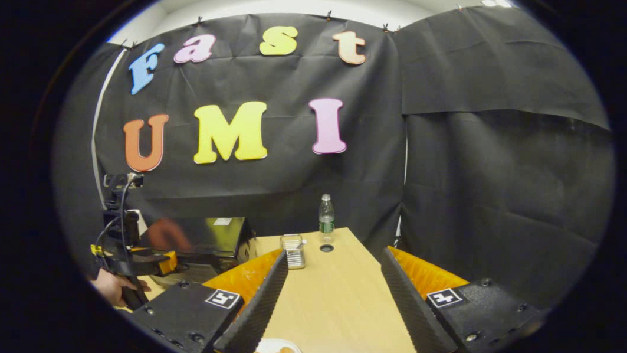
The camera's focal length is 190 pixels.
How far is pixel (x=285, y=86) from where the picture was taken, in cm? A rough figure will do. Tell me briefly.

85 cm, roughly.

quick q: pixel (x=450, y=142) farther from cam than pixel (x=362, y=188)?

No.

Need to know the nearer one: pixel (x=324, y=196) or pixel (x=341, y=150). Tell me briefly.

Pixel (x=324, y=196) is nearer the lens.

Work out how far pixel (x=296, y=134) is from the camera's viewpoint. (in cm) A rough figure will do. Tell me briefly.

Its depth is about 89 cm.

